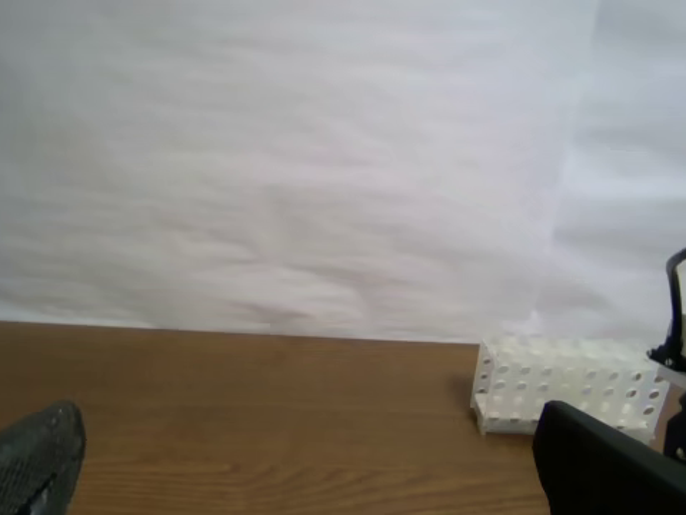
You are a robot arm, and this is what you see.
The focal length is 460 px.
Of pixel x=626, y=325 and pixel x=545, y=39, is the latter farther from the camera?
No
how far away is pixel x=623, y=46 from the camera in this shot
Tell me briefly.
Its depth is about 22.3 inches.
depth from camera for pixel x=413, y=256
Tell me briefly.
25.5 inches or so.
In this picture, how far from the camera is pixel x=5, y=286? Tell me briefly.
The camera is 25.2 inches from pixel x=5, y=286.
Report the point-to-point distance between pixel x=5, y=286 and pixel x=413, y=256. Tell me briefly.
Close to 23.5 inches.
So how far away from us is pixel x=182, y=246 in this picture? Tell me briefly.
It's 24.8 inches away.
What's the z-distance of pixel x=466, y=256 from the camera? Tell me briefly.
It's about 25.6 inches away.
